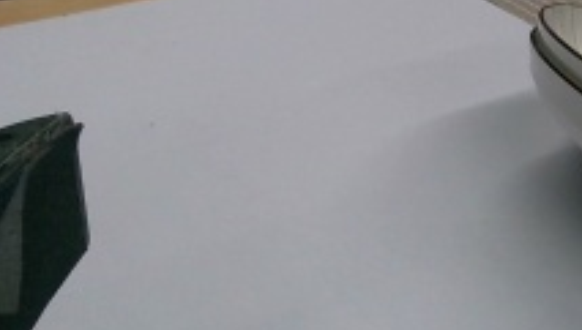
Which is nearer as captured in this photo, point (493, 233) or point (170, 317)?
point (170, 317)

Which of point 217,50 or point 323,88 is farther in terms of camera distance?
point 217,50

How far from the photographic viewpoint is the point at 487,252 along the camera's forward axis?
0.801 feet

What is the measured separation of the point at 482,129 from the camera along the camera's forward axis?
311mm

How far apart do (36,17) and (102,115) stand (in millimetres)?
162

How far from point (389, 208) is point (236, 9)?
221mm

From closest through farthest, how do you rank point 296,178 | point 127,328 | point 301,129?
point 127,328, point 296,178, point 301,129

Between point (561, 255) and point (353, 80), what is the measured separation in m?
0.154

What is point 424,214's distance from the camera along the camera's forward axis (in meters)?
0.262

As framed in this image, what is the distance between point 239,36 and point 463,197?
7.57 inches

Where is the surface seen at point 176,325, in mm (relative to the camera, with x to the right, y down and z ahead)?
(-40, 57, 218)

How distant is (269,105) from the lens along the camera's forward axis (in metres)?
0.329

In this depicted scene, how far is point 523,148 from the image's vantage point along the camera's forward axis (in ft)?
0.975

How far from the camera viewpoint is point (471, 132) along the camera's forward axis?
0.308 meters

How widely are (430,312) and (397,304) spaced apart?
12mm

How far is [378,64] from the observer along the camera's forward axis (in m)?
0.362

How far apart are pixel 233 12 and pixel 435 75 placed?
155 millimetres

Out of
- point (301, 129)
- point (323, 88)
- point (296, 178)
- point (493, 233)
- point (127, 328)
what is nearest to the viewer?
point (127, 328)

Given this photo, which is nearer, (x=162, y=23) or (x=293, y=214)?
(x=293, y=214)

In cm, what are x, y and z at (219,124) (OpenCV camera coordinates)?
(-3.7, -2.2, 31.3)

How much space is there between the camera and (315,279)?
23.4cm

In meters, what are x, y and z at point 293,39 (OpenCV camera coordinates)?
(0.002, -0.083, 0.387)

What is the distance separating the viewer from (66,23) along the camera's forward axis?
0.406 m
